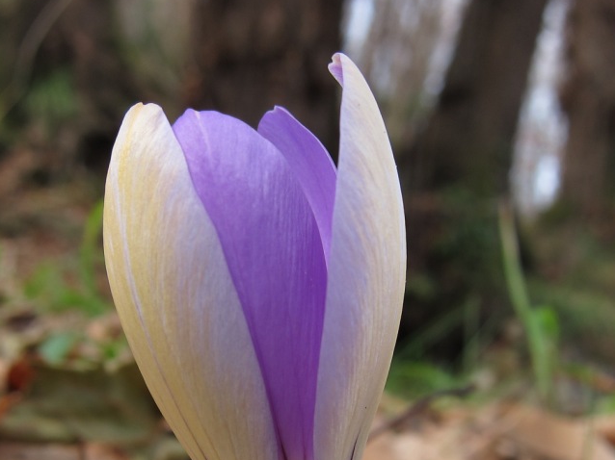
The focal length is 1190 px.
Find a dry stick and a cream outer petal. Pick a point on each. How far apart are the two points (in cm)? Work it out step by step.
Dry stick: pixel (419, 408), depth ≈ 17.6 cm
Cream outer petal: pixel (358, 293), depth ≈ 8.4 cm
Difference across the image ≈ 1.7 cm
Depth difference = 17.6 − 8.4 = 9.2 cm
Straight-line distance = √(difference across the image² + depth difference²) = √(1.7² + 9.2²) = 9.4 cm
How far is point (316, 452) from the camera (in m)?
0.089
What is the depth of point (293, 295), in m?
0.086
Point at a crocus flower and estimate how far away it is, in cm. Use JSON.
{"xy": [268, 323], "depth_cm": 8.5}
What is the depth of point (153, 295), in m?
0.085
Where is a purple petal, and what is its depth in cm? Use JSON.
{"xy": [266, 264], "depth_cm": 8.5}
